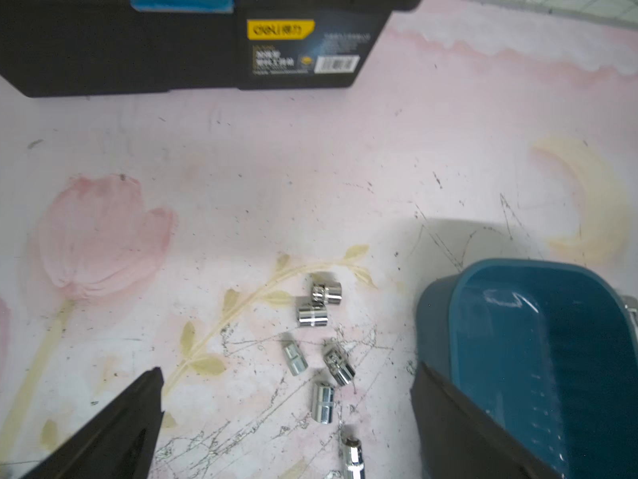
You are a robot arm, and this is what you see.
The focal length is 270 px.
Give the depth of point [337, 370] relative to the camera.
Around 23.4 cm.
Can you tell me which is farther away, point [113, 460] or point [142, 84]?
Point [142, 84], it's more distant.
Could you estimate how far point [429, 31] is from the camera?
It's 36.3 cm away.
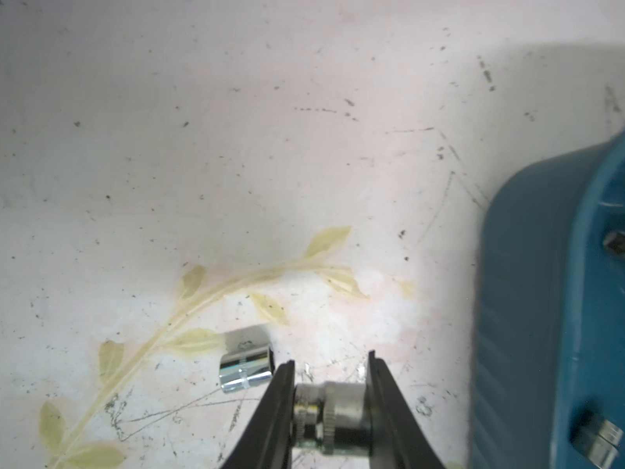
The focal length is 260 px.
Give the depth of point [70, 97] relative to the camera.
Around 13.6 cm.
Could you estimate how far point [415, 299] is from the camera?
It's 15.2 cm away.
